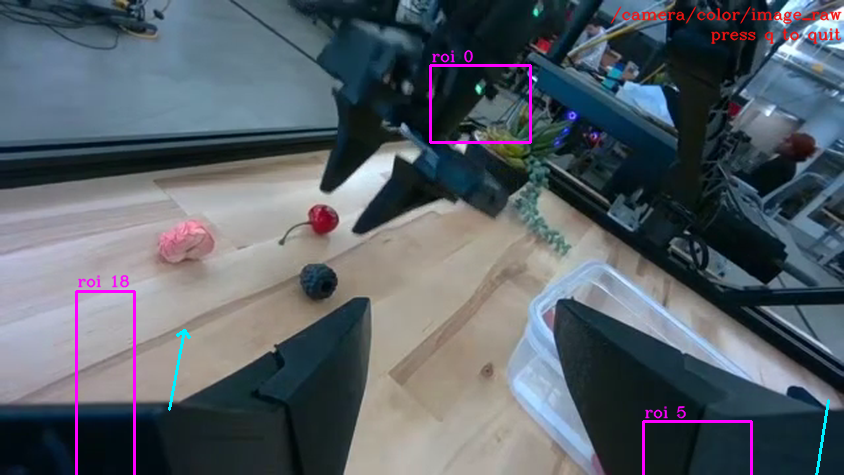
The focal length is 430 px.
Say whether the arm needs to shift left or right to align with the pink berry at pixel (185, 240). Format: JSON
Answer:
{"answer": "left"}
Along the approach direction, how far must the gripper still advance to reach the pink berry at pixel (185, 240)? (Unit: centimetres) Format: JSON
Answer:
{"answer_cm": 14.2}
